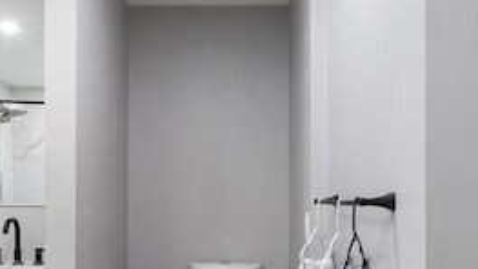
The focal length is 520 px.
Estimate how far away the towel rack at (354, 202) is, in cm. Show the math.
Endpoints: (312, 202), (396, 202)
Real span ~ 21.0 cm
Span in the image = 396 - 312 = 84 px
Depth = focal length * real span / span in the image = 520 * 21.0 / 84 = 130.0 cm
